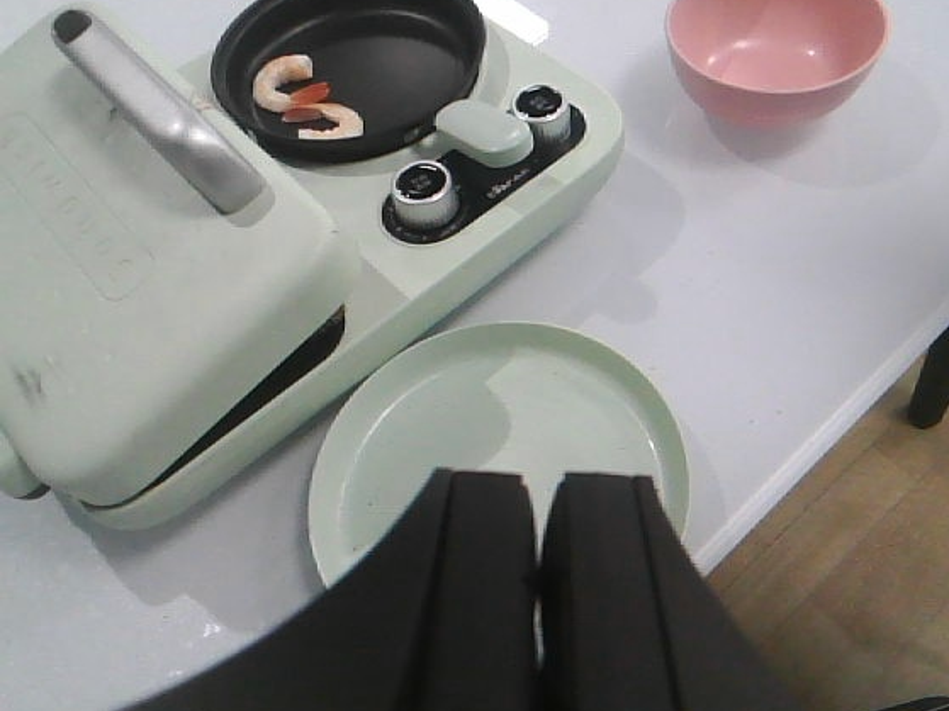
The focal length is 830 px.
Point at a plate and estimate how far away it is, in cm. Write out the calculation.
Pixel: (533, 399)
Endpoints: (315, 466), (671, 416)
Apparent size = √((671 − 315)² + (466 − 416)²) = 359 px
Real size ≈ 17.8 cm
Depth = focal length × real size / apparent size = 830 × 17.8 / 359 = 41.2 cm
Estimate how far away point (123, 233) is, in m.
0.38
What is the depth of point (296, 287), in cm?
35.7
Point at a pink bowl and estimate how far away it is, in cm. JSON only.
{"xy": [771, 50], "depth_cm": 56.1}
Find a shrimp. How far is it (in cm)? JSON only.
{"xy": [296, 67], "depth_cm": 51.7}
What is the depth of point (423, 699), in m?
0.07
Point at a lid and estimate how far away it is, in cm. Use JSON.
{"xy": [153, 301], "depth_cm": 36.1}
